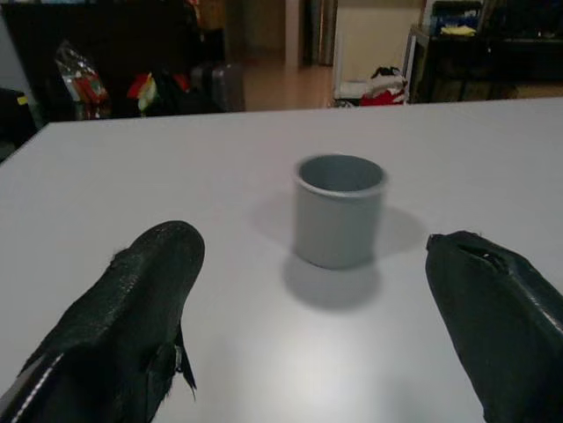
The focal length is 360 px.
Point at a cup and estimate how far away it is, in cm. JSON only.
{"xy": [339, 211], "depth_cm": 27.8}
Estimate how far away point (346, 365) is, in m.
0.237
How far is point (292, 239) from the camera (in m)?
0.351
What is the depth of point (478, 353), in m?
0.074
